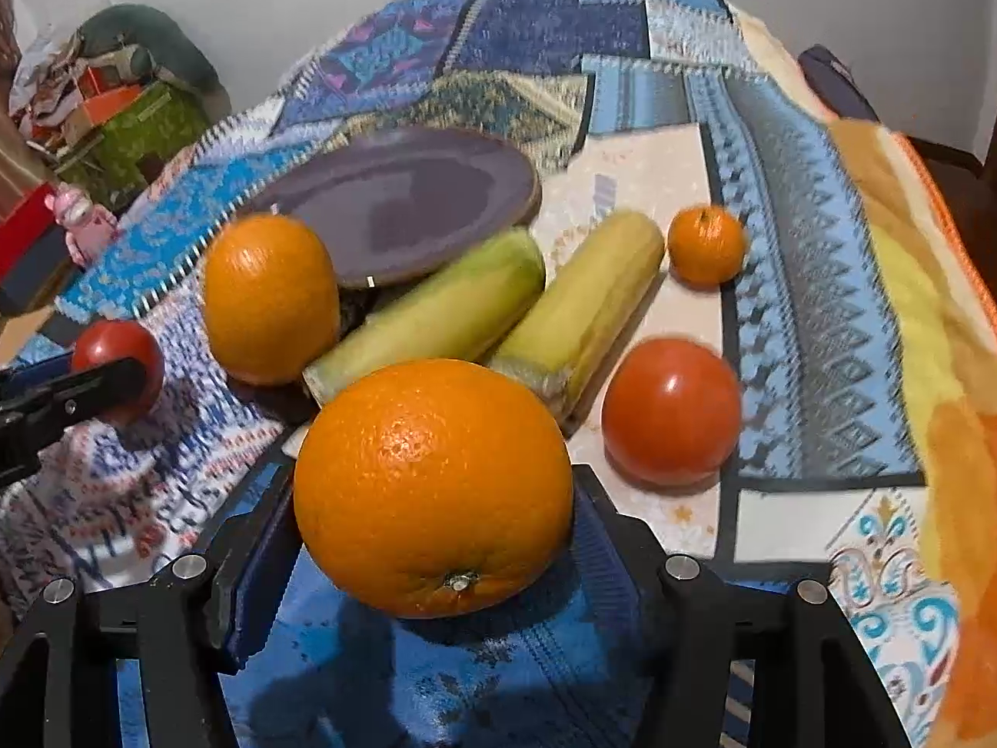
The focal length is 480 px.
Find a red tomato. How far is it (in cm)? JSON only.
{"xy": [673, 397], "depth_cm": 12.4}
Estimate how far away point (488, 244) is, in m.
0.198
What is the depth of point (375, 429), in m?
0.093
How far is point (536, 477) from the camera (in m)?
0.093
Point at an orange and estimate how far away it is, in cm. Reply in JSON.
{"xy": [434, 477], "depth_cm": 8.8}
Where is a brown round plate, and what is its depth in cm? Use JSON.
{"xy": [396, 203], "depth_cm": 29.3}
